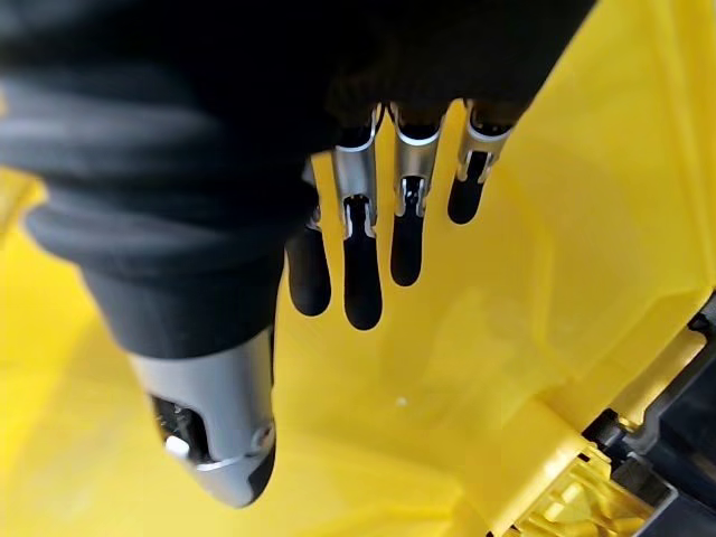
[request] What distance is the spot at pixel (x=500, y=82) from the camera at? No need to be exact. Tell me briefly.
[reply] Its depth is about 69mm.
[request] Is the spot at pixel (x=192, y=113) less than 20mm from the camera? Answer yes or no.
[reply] no
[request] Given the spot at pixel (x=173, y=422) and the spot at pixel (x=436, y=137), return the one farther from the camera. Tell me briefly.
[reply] It's the spot at pixel (x=436, y=137).
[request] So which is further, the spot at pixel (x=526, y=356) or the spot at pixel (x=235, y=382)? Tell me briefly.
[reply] My answer is the spot at pixel (x=526, y=356).
